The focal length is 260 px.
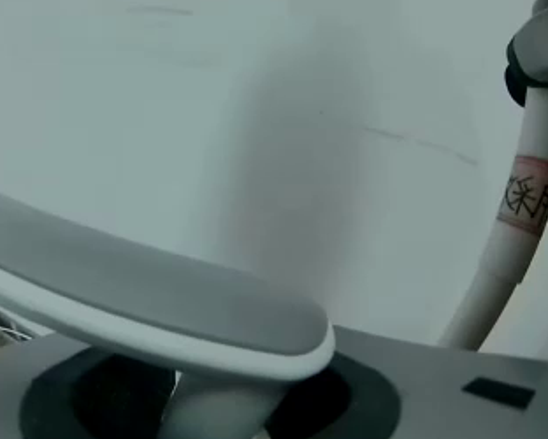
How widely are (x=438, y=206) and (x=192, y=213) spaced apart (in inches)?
19.10

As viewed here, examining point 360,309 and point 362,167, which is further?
point 360,309

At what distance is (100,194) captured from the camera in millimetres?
467

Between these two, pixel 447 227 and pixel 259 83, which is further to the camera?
pixel 447 227

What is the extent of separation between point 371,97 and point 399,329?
0.500 m

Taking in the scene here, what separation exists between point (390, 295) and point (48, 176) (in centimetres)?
79.7

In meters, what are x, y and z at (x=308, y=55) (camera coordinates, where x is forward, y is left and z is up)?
(0.418, -0.072, 0.280)

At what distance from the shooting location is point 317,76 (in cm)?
43.1

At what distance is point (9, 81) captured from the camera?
1.189 ft

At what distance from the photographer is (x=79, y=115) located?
41.1 cm

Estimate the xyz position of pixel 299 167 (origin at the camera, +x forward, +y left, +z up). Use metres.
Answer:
(0.478, -0.047, 0.092)

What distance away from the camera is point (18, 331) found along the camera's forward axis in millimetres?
572

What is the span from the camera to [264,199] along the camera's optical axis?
0.492m

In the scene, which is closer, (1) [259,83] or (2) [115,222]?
(1) [259,83]

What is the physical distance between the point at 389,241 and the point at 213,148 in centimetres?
38.4

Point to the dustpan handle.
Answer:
(78, 273)

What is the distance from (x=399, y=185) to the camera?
1.644 ft

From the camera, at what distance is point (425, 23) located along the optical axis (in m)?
0.411
